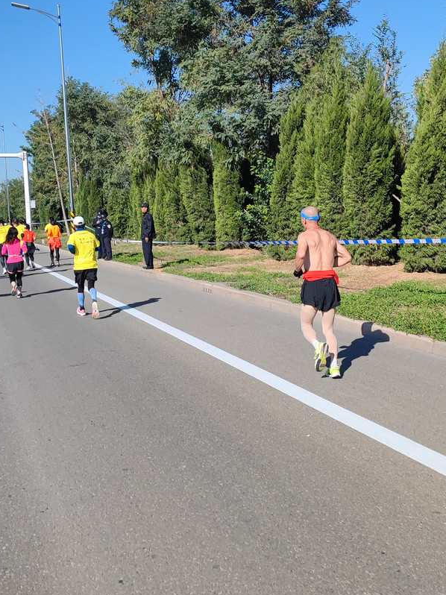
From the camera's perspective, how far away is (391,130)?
17004 mm

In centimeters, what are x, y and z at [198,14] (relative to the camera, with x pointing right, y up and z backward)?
(-111, 1323, -3041)

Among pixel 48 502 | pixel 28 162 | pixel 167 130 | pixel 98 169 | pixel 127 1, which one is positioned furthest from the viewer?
pixel 28 162

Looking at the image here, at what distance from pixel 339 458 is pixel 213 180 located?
24.5 meters

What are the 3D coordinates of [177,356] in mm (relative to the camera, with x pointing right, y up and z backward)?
(-595, -772, -8642)

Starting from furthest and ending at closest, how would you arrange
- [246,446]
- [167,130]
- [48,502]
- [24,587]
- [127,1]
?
[127,1] → [167,130] → [246,446] → [48,502] → [24,587]

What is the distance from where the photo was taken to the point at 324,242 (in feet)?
24.4

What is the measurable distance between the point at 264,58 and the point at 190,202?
7.88 metres

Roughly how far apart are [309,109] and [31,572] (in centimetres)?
1977

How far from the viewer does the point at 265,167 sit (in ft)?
83.4

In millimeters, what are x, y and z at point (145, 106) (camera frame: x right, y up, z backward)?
(-3979, 9862, -33700)

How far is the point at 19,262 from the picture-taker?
55.9 ft

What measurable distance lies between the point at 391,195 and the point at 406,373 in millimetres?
10983

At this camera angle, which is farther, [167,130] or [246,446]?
[167,130]

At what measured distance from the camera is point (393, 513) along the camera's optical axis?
3.89 m

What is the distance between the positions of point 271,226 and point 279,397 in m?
17.8

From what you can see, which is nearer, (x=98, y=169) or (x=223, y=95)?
(x=223, y=95)

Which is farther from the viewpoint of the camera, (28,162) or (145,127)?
(28,162)

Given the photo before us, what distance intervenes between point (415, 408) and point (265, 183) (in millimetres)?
20374

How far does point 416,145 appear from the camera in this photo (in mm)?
15003

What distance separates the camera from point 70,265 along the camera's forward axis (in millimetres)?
28637

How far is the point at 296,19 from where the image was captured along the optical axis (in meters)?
27.8

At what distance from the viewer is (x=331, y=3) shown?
95.5ft
